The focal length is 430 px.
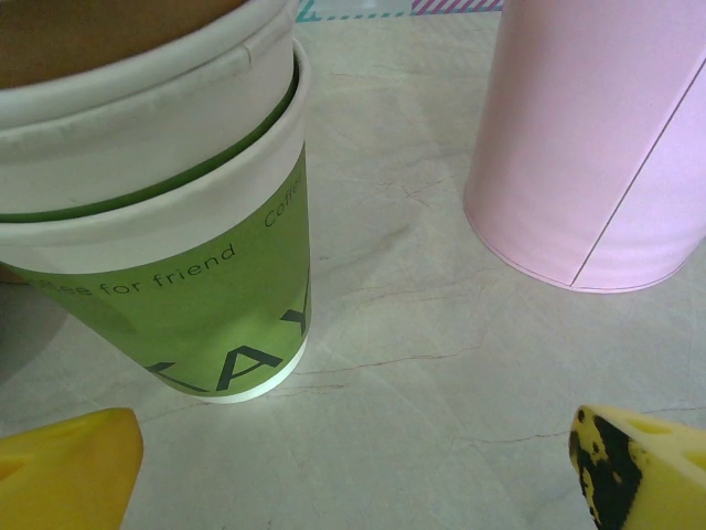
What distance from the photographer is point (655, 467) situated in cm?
6.9

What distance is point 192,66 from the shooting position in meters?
0.064

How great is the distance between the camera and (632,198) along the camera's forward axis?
14.4 centimetres

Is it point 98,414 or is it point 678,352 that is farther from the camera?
point 678,352

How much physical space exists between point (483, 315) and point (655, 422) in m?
0.101

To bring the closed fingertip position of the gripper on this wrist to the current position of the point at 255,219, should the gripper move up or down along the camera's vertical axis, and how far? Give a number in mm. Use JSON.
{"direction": "up", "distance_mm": 45}

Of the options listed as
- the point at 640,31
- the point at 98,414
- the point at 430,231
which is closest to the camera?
the point at 98,414

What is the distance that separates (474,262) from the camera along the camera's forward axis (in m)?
0.198

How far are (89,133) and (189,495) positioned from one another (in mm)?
127

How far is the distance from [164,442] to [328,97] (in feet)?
0.754

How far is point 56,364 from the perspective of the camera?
17.8 cm

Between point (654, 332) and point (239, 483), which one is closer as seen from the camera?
point (239, 483)

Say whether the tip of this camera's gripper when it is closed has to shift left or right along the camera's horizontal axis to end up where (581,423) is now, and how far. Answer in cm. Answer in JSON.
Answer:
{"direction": "right", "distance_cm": 4.7}

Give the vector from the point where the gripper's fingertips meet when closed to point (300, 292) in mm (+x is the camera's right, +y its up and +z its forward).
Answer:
(-17, 27, 47)

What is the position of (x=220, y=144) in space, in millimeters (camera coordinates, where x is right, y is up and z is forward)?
(-23, 22, 77)

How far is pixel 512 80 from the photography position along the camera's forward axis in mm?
151

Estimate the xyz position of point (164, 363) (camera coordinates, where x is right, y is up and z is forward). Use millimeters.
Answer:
(-56, -30, 132)

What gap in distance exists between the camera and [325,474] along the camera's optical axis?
146 millimetres

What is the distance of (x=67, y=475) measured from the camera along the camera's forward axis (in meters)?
0.071

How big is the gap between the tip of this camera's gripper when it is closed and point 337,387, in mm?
73

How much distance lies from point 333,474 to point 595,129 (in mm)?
139

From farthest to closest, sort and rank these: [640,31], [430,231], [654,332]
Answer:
[430,231] > [654,332] > [640,31]

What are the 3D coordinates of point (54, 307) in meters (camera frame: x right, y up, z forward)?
(-0.133, -0.019, 0.195)

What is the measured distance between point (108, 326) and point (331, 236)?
119 mm

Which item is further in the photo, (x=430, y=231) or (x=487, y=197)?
(x=430, y=231)

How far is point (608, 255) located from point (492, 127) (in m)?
0.067

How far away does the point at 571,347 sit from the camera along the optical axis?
0.170 m
